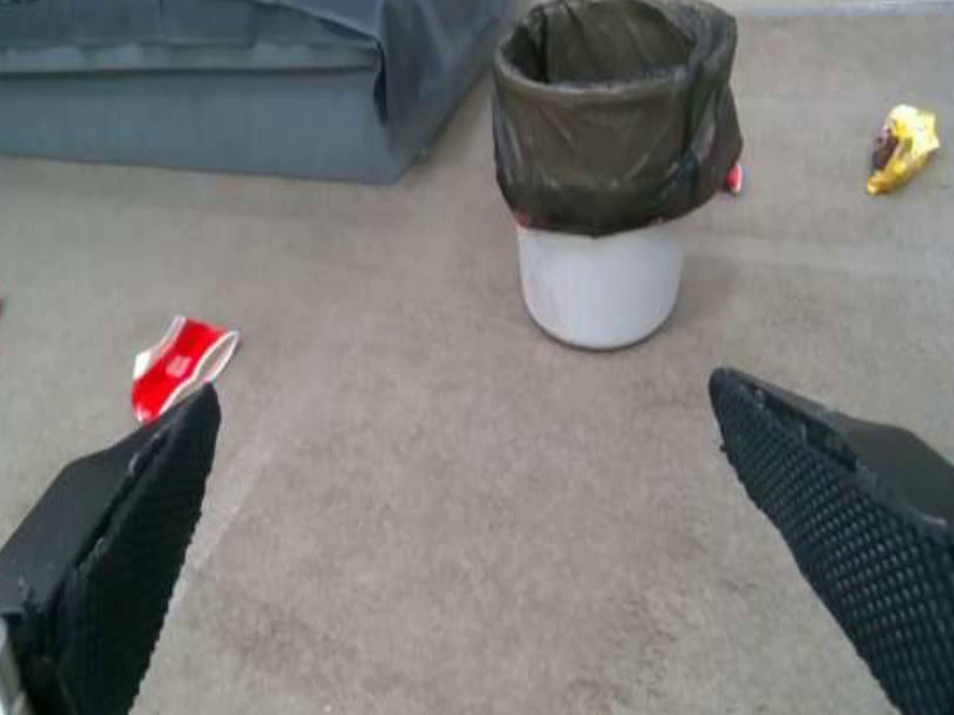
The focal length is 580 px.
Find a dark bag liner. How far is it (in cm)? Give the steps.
Position in the image: (616, 136)
Edges: (494, 119), (735, 107)
Size in the image = sqrt((735 - 494)**2 + (119 - 107)**2) = 241 px
True size ~ 24.8 cm
Distance = focal length * true size / size in the image = 580 * 24.8 / 241 = 59.7 cm
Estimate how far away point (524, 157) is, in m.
0.617
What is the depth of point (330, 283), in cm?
89.5
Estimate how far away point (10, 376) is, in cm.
84.8
